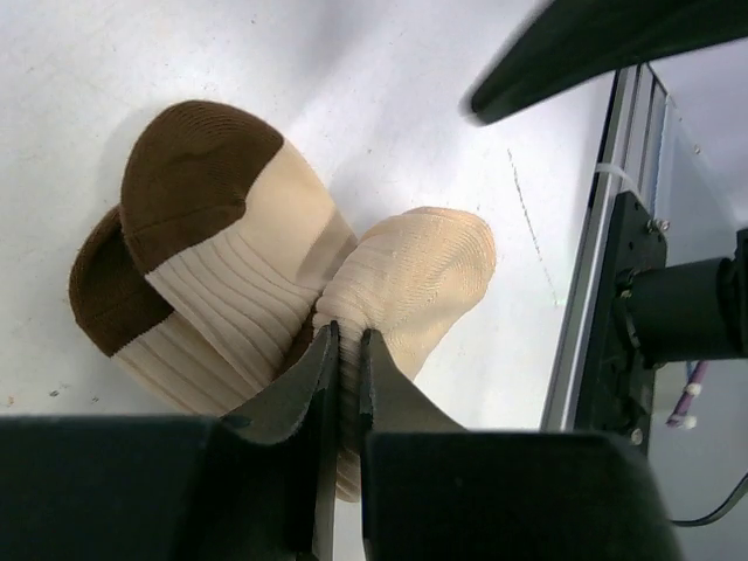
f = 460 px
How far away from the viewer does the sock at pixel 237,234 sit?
About 156 mm

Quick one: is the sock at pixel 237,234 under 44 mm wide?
No

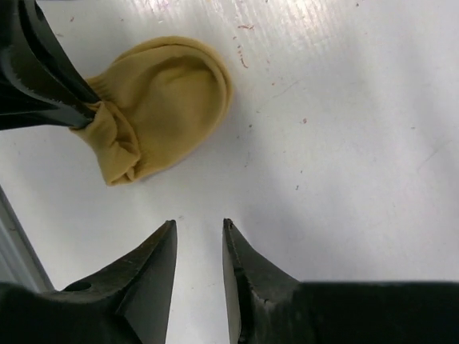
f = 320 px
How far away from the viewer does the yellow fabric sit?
About 184 mm

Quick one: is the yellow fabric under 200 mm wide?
Yes

